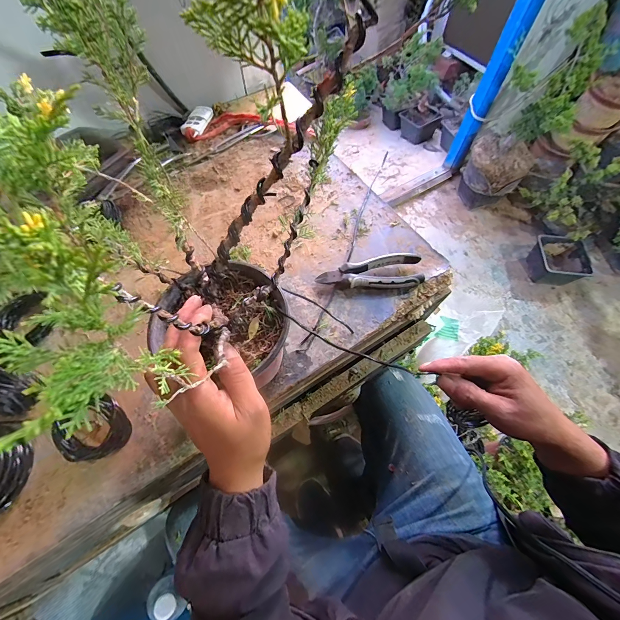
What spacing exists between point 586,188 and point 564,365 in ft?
2.498

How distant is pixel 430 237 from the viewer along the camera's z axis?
1278 mm

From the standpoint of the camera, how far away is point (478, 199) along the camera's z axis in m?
1.316

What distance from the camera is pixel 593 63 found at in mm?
899

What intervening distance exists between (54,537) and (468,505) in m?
0.551

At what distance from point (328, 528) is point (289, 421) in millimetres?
572

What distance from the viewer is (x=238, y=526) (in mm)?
236

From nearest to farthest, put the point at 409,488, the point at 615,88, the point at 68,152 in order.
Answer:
the point at 68,152, the point at 409,488, the point at 615,88

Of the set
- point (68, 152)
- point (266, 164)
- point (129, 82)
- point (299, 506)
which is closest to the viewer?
point (129, 82)

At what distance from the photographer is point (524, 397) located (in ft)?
0.949

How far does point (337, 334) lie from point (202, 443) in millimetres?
219

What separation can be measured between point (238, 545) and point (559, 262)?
150.8 cm

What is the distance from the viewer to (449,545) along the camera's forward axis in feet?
1.273

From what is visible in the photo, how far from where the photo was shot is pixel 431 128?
1603mm

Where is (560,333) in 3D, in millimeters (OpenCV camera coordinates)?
(899, 85, 1058)

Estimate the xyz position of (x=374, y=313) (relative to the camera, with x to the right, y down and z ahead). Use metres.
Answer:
(0.090, 0.004, 0.411)

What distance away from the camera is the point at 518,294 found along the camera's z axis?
1165 millimetres

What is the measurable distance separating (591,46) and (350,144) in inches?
37.73

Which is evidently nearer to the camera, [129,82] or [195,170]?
[129,82]

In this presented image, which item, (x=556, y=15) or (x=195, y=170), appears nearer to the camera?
(x=195, y=170)

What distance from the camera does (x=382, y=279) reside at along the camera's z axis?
0.417m

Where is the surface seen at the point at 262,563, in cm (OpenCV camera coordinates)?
(-3.8, 20.2, 23.5)

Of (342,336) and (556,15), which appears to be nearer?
(342,336)
